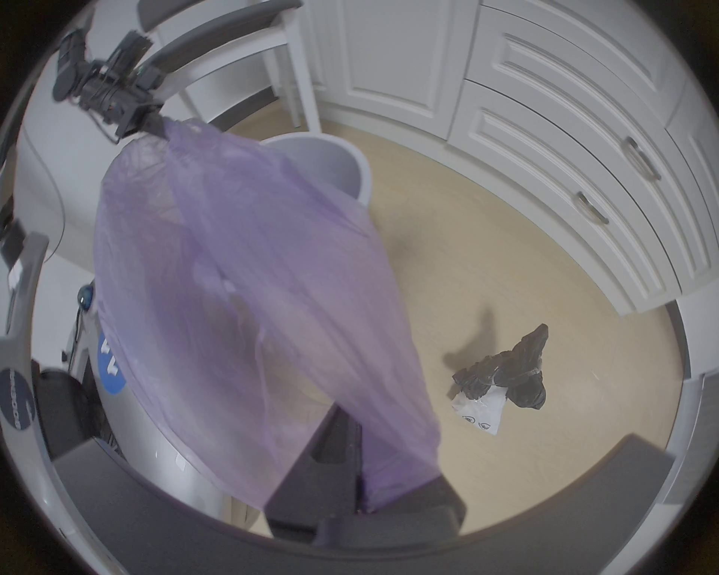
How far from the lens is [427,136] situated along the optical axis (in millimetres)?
452

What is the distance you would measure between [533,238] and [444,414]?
0.501 metres

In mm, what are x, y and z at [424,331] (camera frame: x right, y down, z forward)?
(125, 83, 356)

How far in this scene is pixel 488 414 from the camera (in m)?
0.246

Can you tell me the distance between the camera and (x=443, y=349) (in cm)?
34.2

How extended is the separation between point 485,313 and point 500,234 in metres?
0.223

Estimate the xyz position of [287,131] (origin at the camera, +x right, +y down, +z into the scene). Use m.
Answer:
(-0.286, -0.624, 0.615)

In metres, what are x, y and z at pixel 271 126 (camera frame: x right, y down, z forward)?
(-0.381, -0.702, 0.646)

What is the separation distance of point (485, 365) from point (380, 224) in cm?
35.4

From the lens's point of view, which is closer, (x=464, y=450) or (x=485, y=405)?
(x=485, y=405)

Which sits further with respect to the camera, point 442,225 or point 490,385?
point 442,225

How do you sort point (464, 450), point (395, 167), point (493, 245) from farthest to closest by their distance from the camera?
point (395, 167), point (493, 245), point (464, 450)

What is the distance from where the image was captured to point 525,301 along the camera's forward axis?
1.183 feet

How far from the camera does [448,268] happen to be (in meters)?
0.395

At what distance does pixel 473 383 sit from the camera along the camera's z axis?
24.9cm

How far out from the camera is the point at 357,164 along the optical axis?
0.608 ft

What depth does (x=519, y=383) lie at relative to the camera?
0.190 m

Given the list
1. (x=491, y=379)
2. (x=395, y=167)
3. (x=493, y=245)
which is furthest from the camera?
(x=395, y=167)

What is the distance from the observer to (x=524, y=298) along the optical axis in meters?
0.363

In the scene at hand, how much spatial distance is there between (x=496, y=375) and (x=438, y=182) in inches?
19.23

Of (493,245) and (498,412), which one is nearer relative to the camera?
(498,412)

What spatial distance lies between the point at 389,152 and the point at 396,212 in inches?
10.13

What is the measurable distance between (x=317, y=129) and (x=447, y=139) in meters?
0.341
